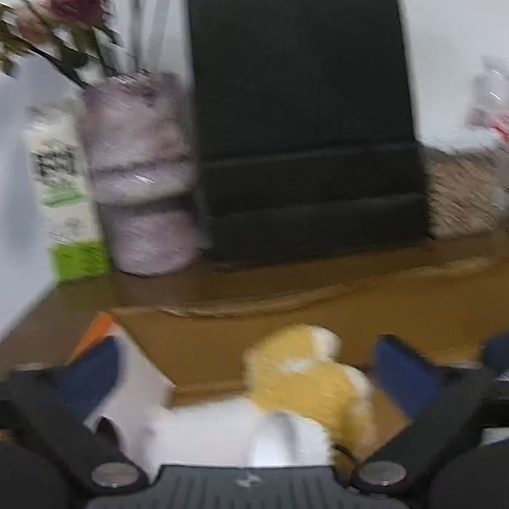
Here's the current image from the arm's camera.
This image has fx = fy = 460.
Operator: Is a leftward sweep from the image centre the one that risks meeting the vase?
Robot: yes
Operator: If the photo were flipped horizontally, which side would the milk carton seen at (58, 171) be on, left or right?
Robot: right
